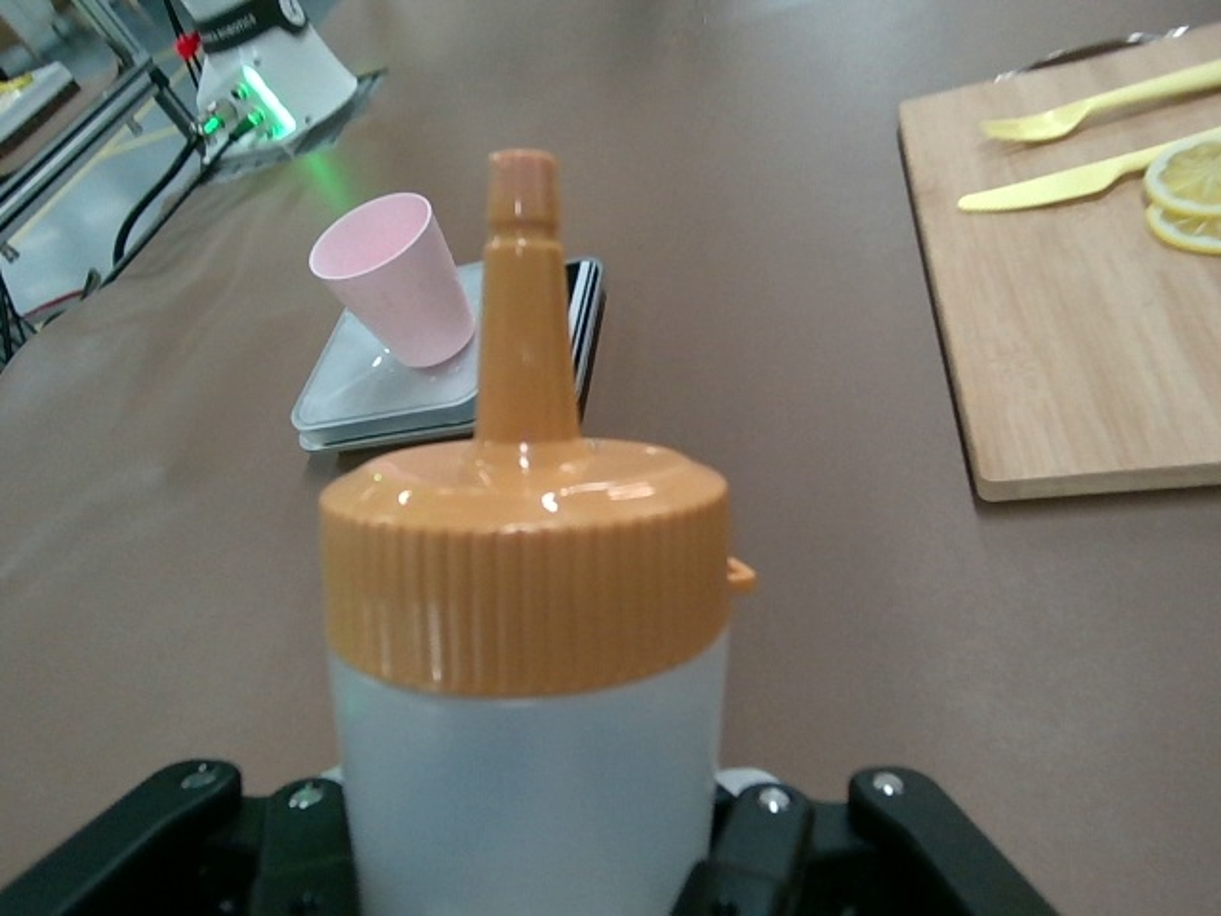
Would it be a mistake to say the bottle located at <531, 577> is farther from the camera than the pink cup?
Yes.
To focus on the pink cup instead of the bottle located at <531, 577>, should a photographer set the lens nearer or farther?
Farther.
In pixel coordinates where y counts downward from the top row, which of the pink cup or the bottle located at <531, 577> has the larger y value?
The bottle.
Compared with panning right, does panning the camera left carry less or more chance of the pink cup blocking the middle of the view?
More.
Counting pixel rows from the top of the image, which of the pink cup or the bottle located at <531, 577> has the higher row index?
The bottle.
